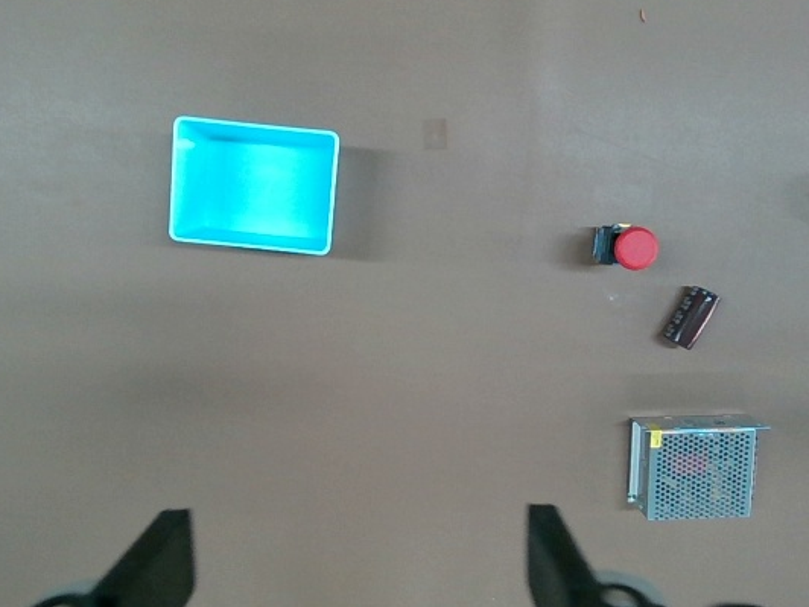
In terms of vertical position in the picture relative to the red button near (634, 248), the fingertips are further down.
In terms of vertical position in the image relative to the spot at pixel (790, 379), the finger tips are further down.
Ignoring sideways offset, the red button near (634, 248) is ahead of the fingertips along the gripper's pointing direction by 0.368 m.
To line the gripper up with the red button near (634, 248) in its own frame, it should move 0.219 m to the right and 0.076 m up.
